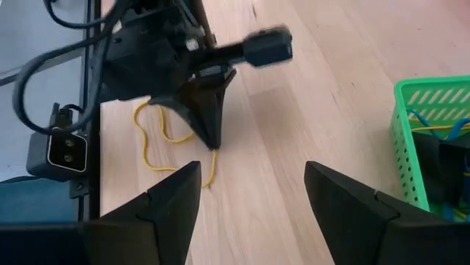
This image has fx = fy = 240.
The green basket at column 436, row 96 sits 16.6 centimetres from the gripper's fingertips.
